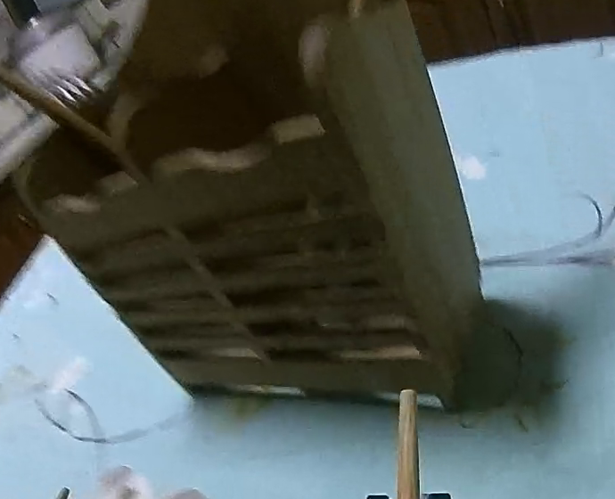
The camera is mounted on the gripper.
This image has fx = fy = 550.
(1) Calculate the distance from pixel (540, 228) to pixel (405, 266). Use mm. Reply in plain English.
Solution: About 123 millimetres.
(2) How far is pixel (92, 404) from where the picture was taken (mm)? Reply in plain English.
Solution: Estimated at 294 millimetres.
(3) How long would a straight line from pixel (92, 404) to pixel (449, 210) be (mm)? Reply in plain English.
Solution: About 228 millimetres, straight-line.
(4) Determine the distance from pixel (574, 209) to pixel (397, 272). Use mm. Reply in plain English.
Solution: I get 140 millimetres.
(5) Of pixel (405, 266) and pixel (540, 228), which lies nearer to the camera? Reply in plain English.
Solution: Pixel (405, 266).
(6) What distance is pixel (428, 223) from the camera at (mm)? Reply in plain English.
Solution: Somewhere near 170 millimetres.
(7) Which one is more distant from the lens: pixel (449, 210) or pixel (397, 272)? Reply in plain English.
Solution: Pixel (449, 210), it's more distant.
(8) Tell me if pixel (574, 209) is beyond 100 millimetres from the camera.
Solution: yes
